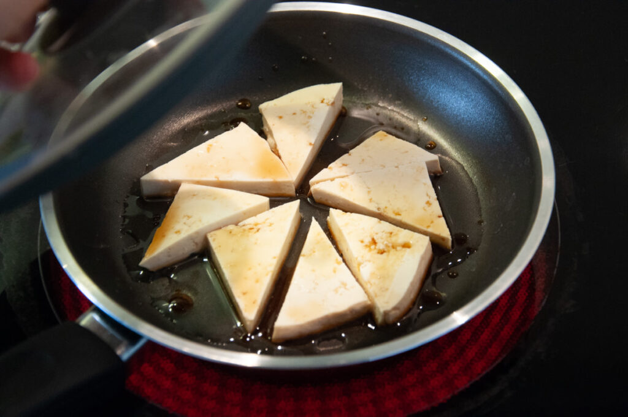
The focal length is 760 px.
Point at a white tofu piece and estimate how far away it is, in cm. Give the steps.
Pixel: (224, 167)
Edge pixels: (140, 178), (282, 163)
Span in pixels = √((282 - 140)² + (178 - 163)²) = 143 px
Real span ≈ 7.0 cm
Distance from the camera = focal length × real span / span in pixels = 760 × 7.0 / 143 = 37.2 cm
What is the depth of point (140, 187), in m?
0.372
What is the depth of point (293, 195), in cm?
37.6
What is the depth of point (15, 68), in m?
0.291
